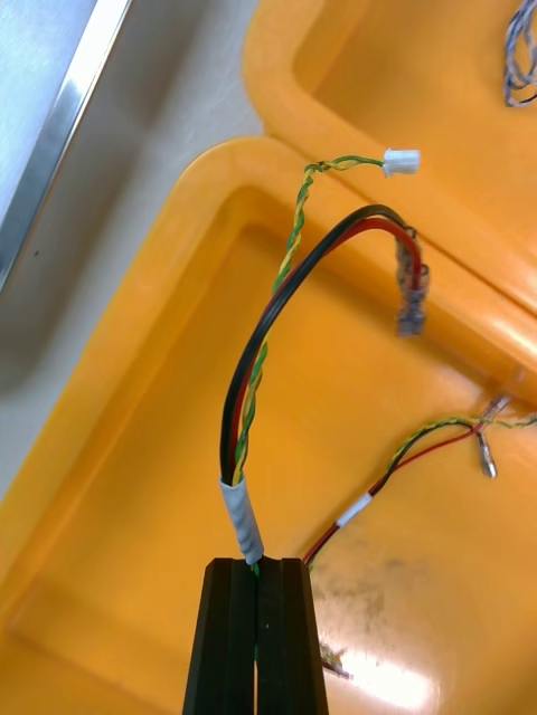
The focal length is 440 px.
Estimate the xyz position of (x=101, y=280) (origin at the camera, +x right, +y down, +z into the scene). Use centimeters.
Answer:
(-7.6, -3.7, 21.2)

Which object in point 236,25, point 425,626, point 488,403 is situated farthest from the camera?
point 425,626

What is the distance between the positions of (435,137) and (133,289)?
15.0 cm

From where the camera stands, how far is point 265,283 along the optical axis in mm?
208

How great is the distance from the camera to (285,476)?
22.7 cm

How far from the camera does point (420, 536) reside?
9.16 inches

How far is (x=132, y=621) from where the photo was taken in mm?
246

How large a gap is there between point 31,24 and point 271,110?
0.129 m

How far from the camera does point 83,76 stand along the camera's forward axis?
16.4 centimetres

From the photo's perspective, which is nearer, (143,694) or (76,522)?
(76,522)

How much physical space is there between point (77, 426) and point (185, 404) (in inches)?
2.76

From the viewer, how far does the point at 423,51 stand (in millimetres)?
188

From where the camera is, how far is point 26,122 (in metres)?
0.191

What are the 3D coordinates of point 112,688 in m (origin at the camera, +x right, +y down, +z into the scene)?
(-0.085, 0.193, 0.253)

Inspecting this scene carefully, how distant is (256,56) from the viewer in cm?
13.1

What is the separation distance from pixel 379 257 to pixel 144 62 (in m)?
0.140

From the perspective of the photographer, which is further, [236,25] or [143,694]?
[143,694]

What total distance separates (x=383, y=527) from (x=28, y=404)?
195mm

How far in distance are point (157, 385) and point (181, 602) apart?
0.408ft

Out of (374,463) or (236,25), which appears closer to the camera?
(236,25)

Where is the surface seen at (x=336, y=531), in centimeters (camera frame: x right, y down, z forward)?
(4.0, 9.0, 22.8)

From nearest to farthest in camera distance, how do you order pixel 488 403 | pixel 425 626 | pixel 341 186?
pixel 341 186 → pixel 488 403 → pixel 425 626

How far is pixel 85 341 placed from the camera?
218 mm
